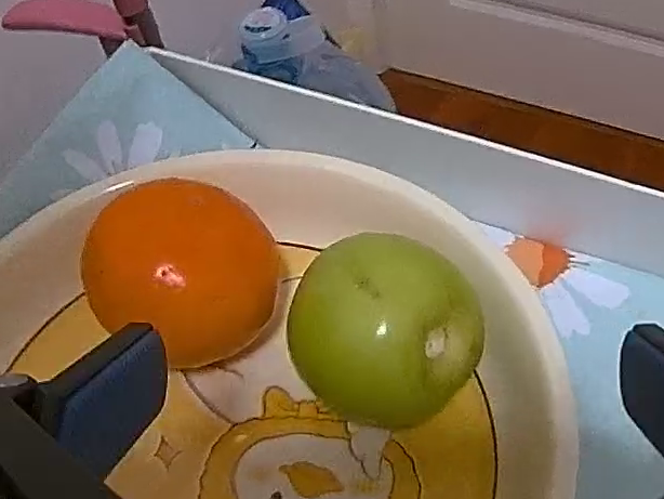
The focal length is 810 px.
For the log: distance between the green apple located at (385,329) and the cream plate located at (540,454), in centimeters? 5.2
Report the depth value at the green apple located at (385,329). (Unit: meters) 0.201
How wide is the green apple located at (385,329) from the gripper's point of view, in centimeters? 5.3
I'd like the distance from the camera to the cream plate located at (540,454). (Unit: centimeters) 19.4
